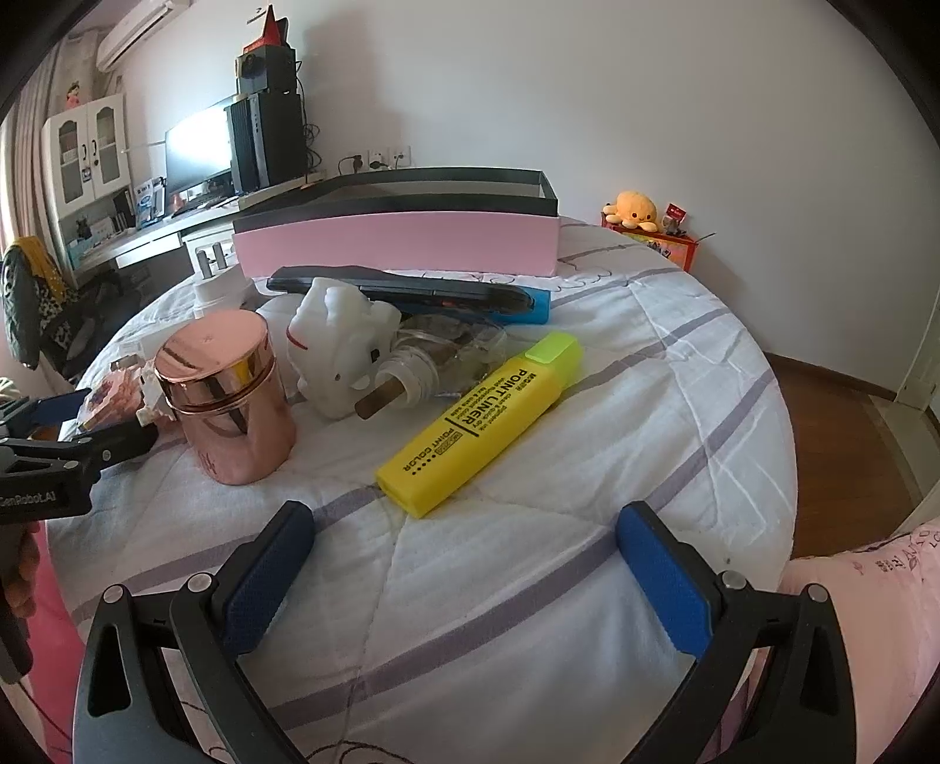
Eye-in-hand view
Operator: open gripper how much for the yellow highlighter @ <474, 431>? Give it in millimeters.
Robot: Around 24 mm
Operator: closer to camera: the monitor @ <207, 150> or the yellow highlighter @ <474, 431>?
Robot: The yellow highlighter
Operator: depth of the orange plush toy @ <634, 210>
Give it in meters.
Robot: Around 0.961 m
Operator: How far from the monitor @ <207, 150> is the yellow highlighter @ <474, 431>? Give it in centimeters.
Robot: Around 175.5 cm
